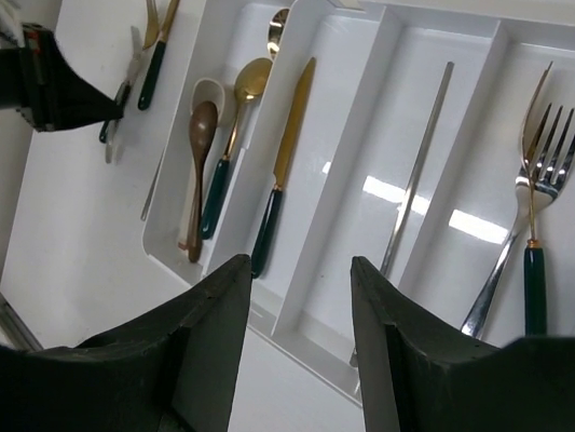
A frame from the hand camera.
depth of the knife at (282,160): 0.370 meters
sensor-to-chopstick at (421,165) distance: 0.298 meters
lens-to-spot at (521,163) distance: 0.255 meters
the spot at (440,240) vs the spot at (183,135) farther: The spot at (183,135)
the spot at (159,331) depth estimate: 0.083 meters
